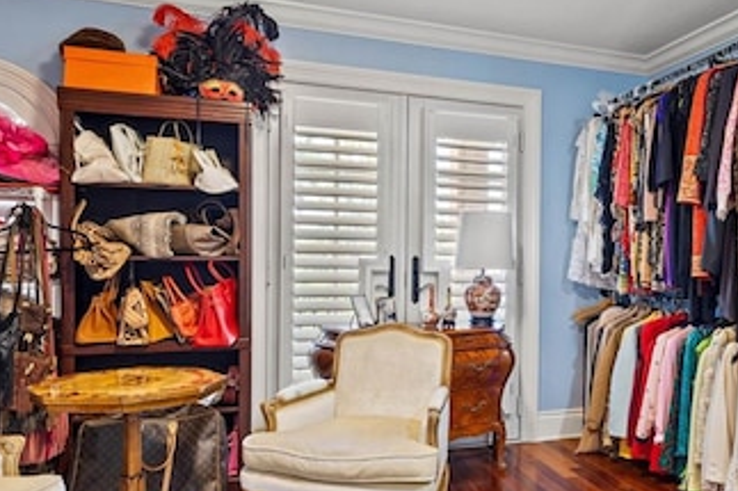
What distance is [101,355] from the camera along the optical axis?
331 centimetres

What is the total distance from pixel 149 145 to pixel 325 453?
5.80 feet

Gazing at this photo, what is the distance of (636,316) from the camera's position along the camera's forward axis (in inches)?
139

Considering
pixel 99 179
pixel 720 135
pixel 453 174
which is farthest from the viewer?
pixel 453 174

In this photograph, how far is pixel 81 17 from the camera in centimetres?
359

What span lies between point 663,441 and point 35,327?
2.81 m

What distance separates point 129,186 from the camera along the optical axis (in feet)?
11.0

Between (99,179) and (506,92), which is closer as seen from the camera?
(99,179)

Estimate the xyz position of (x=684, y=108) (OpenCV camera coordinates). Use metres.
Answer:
(1.58, -0.69, 3.01)

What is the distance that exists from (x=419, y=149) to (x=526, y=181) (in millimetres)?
701

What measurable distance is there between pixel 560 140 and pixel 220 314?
2.28 meters

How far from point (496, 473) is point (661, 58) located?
2.76 meters

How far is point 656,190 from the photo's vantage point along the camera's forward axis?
3.11 metres

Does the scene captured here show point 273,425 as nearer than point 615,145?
Yes

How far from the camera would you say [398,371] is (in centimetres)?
293

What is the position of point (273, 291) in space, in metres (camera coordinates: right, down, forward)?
(-0.48, 0.26, 3.73)

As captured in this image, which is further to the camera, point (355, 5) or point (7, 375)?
point (355, 5)

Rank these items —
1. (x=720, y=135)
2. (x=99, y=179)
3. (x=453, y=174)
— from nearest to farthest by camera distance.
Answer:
(x=720, y=135) < (x=99, y=179) < (x=453, y=174)

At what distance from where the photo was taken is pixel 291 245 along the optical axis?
12.3ft

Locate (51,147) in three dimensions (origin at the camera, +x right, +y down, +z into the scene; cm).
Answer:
(-147, -46, 354)

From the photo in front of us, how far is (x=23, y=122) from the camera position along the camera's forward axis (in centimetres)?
354

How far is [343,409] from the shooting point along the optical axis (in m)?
2.95

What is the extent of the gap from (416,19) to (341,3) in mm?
427
